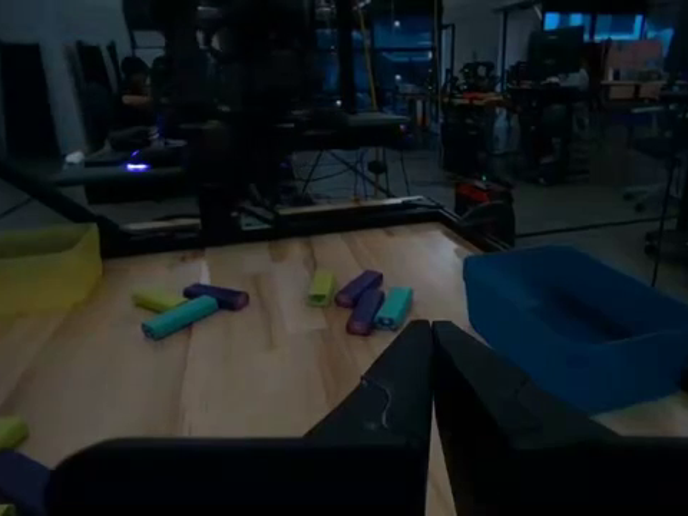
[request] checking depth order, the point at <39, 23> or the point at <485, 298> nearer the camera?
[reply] the point at <485, 298>
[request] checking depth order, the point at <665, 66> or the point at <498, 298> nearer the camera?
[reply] the point at <498, 298>
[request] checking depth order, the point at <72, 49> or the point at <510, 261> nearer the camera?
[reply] the point at <510, 261>
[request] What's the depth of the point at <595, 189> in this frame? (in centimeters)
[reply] roughly 432 cm
